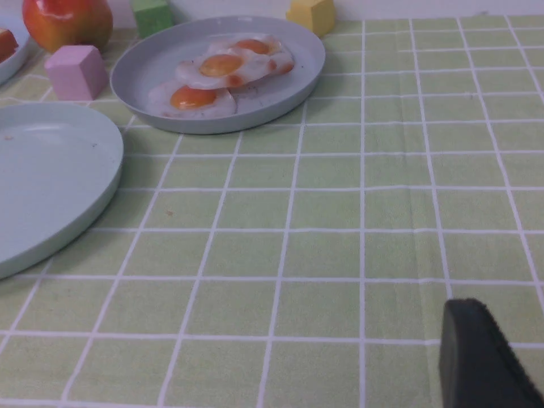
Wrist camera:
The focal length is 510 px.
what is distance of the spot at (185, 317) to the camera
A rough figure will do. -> Relative to the camera, the spot at (185, 317) sits at a depth of 29 centimeters.
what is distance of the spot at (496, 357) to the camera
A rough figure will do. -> Relative to the camera, the spot at (496, 357) sits at a depth of 9 centimeters.
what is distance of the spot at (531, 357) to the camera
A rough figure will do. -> Relative to the camera, the spot at (531, 357) sits at a depth of 24 centimeters.
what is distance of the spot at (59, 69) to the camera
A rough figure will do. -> Relative to the camera, the spot at (59, 69) sits at a depth of 46 centimeters.
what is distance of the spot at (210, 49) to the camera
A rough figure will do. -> Relative to the camera, the spot at (210, 49) sits at a depth of 50 centimeters.
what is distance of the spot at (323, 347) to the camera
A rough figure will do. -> Relative to the camera, the spot at (323, 347) sits at a depth of 26 centimeters.
